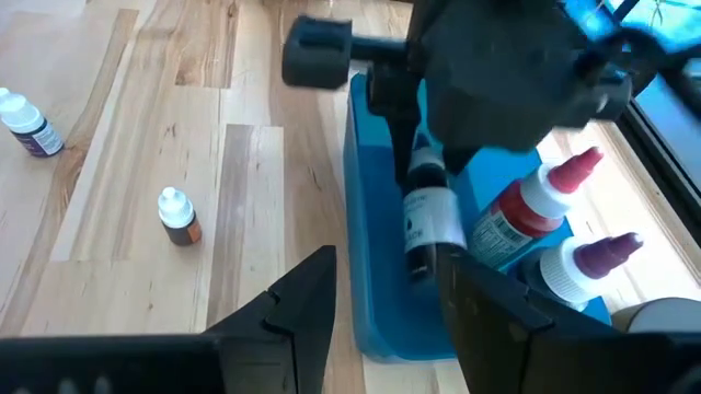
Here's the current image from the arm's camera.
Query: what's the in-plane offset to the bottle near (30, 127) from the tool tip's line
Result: To face the bottle near (30, 127) head-on, the hand should translate 8.2 inches to the left and 0.8 inches up.
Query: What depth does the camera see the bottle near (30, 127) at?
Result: The bottle near (30, 127) has a depth from the camera of 8.3 inches.
